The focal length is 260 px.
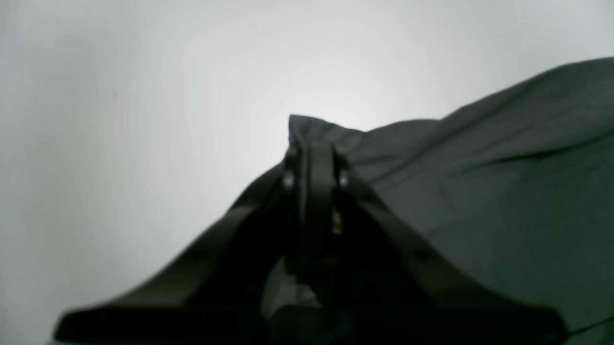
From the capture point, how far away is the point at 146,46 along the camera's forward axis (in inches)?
5.59

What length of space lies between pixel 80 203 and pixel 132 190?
3.0 centimetres

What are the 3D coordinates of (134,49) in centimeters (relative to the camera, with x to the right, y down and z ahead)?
(-9.8, -6.9, 14.2)

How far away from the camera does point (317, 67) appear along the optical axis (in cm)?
15.3

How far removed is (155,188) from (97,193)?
1.29 inches

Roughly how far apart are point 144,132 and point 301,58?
0.318ft

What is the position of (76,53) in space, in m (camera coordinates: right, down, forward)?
(-0.128, -0.066, 0.139)

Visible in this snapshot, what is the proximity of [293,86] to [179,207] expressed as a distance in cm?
9.2

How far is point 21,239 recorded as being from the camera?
0.14 meters

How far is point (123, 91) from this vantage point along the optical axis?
142 mm

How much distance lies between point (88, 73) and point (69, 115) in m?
0.03

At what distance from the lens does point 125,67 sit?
5.58 inches

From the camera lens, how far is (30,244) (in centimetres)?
14.0

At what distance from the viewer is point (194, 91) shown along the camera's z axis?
0.14 m

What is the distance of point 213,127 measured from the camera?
0.14m

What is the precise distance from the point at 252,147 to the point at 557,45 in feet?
0.64

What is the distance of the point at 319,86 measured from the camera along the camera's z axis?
6.01 inches

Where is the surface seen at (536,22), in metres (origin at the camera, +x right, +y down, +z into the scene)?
(0.137, -0.093, 0.156)
